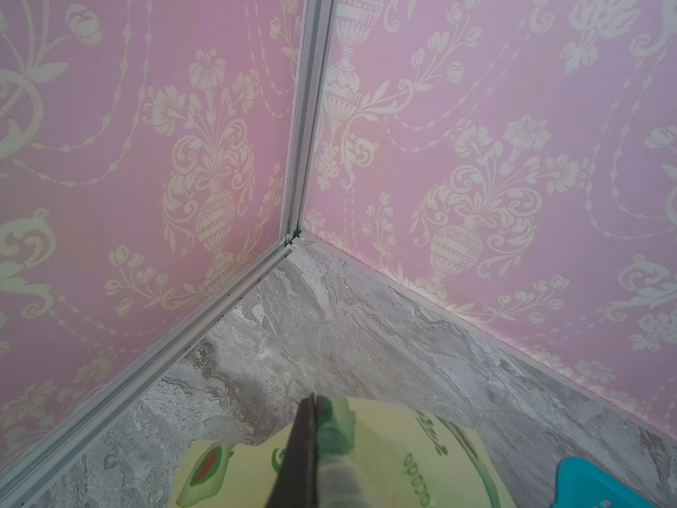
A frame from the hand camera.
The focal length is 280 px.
The depth of pixel (540, 322) is 20.3 inches.
Of pixel (474, 388) and pixel (37, 313), the one farther from the camera is pixel (474, 388).
When pixel (259, 255) and pixel (175, 303) are compared by camera distance, the farther is pixel (259, 255).
In camera coordinates, pixel (561, 104) has a depth of 14.5 inches.
Along the camera's viewing axis, pixel (314, 372) is 16.3 inches out.
Going straight from pixel (540, 322) to pixel (259, 255) covers 21.0 inches.
